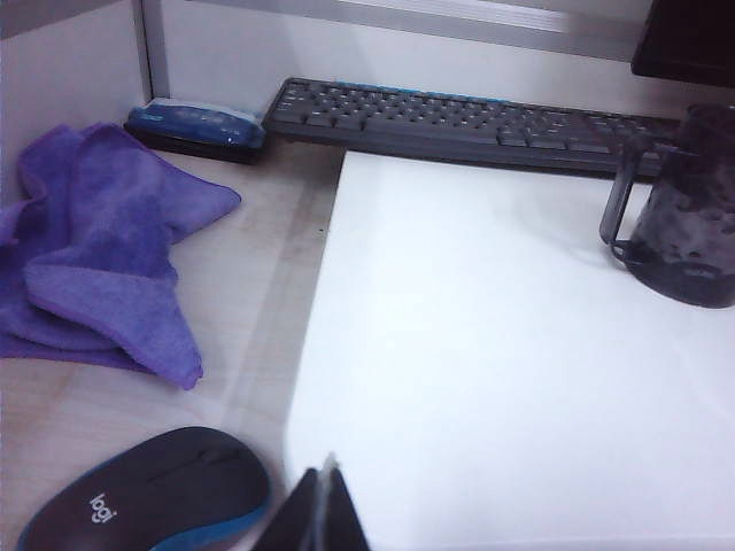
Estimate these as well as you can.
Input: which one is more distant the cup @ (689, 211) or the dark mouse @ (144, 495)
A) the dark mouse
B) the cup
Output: B
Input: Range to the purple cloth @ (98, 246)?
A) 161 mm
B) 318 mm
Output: B
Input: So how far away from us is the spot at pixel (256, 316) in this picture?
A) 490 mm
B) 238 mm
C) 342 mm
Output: C
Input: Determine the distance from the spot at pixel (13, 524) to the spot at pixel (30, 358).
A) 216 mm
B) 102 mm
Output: B
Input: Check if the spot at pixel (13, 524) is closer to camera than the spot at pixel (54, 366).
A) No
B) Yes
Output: B
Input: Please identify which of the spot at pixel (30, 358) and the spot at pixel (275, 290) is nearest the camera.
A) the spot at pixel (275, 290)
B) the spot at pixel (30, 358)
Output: B
